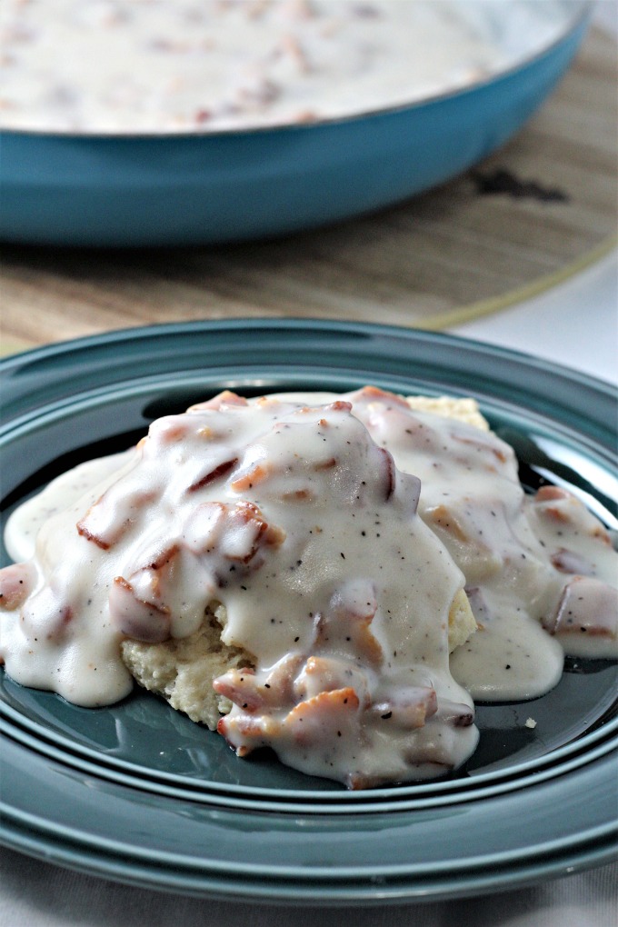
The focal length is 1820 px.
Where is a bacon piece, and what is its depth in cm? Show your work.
Position in the image: (351, 622)
Edges: (350, 582), (353, 657)
Span in pixels = sqrt((353 - 350)**2 + (657 - 582)**2) = 75 px
Real span ~ 2.2 cm
Depth = focal length * real span / span in pixels = 1820 * 2.2 / 75 = 53.4 cm
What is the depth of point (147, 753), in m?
0.52
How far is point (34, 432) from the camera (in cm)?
65.6
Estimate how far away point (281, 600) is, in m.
0.53
